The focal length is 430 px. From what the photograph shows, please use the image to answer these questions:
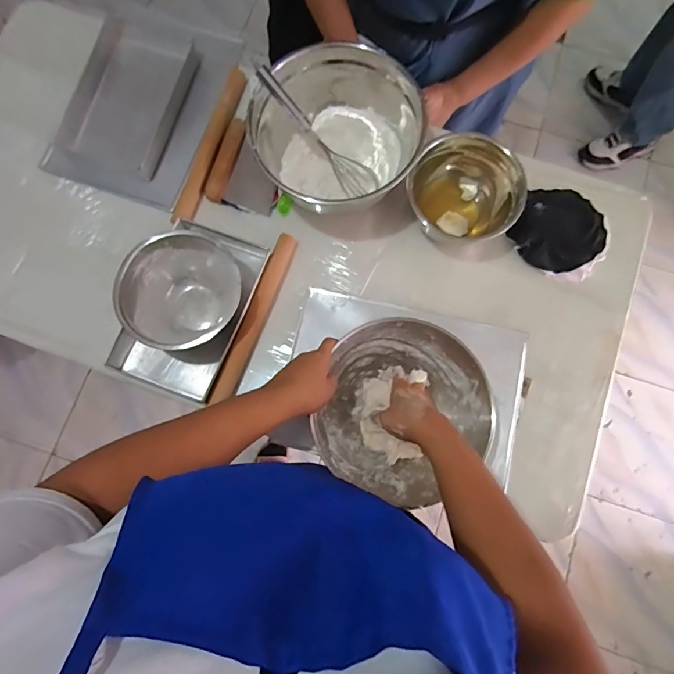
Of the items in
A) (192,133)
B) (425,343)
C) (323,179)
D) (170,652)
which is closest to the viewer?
(170,652)

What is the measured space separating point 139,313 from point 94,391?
0.924m

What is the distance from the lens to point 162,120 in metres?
0.737

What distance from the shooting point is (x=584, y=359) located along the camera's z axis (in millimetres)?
671

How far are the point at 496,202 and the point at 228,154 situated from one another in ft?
1.474

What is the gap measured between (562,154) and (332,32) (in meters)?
1.184

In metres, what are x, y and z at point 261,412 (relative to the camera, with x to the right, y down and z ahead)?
(-0.083, 0.083, 0.478)

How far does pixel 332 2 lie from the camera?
0.712m

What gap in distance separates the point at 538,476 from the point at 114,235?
791 mm

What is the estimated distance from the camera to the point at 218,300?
0.696m

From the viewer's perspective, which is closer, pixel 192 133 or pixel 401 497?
pixel 401 497

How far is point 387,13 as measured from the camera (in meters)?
0.697

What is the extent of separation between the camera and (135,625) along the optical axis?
0.206 metres

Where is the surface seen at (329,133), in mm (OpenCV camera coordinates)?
(-12, -348, 739)

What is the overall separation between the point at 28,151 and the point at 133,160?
0.173m

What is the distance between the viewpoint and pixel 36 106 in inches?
29.26

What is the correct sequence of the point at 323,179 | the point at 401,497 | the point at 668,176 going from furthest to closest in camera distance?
the point at 668,176
the point at 323,179
the point at 401,497

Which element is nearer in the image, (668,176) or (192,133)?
(192,133)

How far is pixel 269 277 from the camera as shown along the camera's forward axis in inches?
27.22

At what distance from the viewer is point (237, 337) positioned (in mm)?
657

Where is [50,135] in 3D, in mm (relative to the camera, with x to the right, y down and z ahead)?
(-491, -346, 743)

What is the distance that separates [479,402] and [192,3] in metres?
1.935

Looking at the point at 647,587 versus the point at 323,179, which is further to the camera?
the point at 647,587
